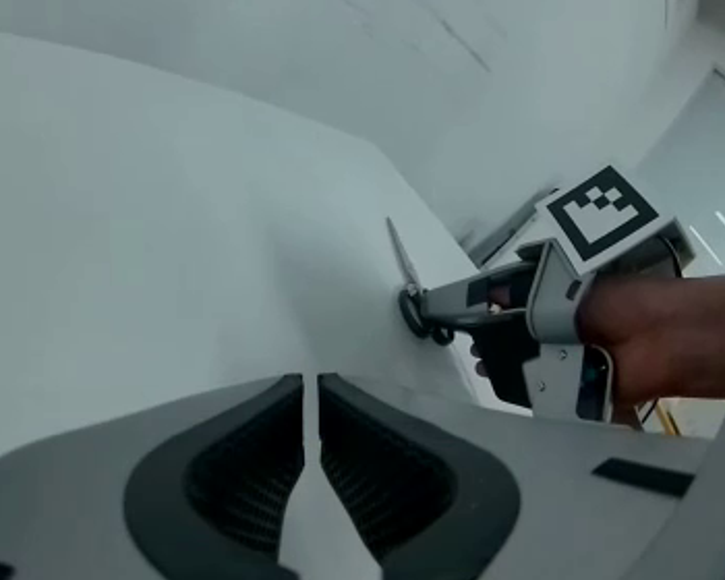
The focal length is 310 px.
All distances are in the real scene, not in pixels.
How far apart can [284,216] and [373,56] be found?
59.6 centimetres

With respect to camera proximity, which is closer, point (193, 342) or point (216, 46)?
point (193, 342)

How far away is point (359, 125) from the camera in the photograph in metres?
0.767

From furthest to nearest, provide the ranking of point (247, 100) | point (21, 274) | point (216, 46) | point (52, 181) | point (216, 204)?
1. point (216, 46)
2. point (247, 100)
3. point (216, 204)
4. point (52, 181)
5. point (21, 274)

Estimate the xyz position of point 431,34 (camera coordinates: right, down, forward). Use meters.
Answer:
(0.202, -0.625, 0.625)

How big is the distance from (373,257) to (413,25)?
651mm

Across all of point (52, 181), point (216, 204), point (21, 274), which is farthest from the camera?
point (216, 204)

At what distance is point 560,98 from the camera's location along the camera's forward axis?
1.139 metres

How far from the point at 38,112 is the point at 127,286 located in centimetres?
18.5

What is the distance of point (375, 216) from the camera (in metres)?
0.389

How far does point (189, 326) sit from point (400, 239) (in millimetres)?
286

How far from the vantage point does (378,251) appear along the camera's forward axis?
0.340 meters

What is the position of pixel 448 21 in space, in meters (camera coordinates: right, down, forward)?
(0.249, -0.658, 0.612)

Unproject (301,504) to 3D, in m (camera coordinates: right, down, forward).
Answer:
(-0.027, 0.111, 0.150)

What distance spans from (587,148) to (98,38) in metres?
2.456

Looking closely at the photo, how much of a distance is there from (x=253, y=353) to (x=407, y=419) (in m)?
0.120

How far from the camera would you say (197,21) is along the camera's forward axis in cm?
37.0

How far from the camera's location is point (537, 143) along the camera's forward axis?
1358 millimetres

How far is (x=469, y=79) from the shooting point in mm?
817

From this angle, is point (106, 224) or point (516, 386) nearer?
point (106, 224)

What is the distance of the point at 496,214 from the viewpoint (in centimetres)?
175.8

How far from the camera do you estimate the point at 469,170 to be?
4.069ft

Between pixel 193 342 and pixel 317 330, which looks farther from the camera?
pixel 317 330
